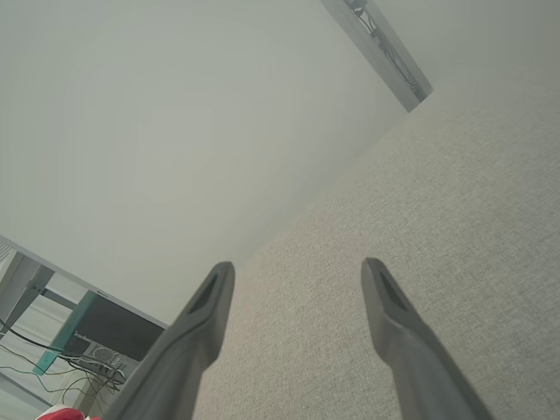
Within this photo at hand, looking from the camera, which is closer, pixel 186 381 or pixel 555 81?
pixel 186 381

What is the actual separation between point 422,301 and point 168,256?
78.8cm

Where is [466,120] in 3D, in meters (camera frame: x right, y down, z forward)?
(0.185, -0.088, 0.312)

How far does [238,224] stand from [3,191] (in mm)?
557

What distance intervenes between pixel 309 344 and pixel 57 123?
2.388 ft

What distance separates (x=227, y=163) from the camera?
0.77 metres

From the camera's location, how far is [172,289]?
3.071 ft

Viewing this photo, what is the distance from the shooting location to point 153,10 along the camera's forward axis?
0.62 meters

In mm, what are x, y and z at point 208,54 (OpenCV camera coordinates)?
(-143, -308, 665)

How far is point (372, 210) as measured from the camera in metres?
0.33

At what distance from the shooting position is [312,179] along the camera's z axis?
2.579 feet

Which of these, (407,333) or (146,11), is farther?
(146,11)

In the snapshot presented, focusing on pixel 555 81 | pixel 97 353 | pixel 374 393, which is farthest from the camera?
pixel 97 353

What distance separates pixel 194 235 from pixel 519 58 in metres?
0.75

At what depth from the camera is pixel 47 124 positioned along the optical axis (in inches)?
27.55

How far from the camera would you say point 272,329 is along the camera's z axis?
0.32m

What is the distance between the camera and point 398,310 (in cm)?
7.9

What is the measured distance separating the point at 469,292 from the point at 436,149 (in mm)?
172

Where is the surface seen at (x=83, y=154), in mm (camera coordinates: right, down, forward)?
(-440, -124, 736)

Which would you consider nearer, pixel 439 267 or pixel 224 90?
pixel 439 267

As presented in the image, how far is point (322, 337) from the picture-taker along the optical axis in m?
0.26

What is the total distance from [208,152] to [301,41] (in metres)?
0.31

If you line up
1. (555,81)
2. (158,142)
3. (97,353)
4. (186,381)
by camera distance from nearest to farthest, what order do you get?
(186,381) < (555,81) < (158,142) < (97,353)
